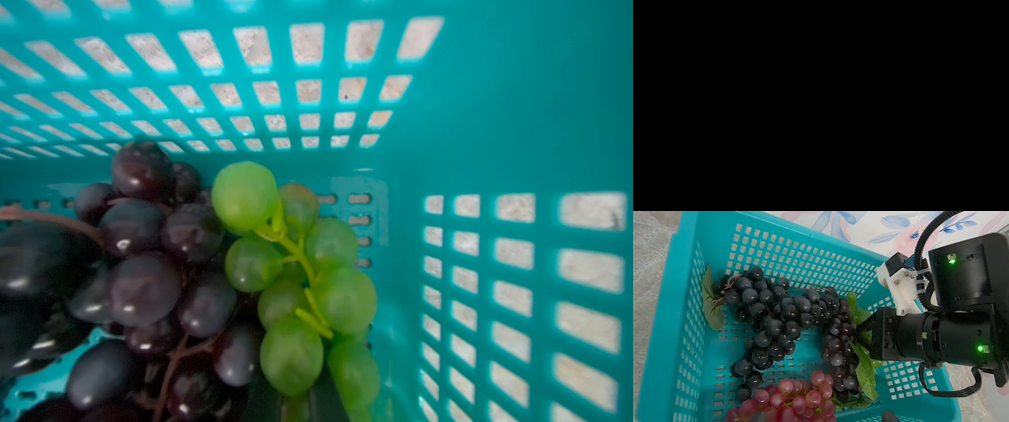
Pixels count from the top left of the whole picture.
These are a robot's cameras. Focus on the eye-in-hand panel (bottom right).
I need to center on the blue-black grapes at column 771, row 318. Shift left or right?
It's left for the blue-black grapes at column 771, row 318.
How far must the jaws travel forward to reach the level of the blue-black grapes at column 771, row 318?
I'd say 5.4 inches.
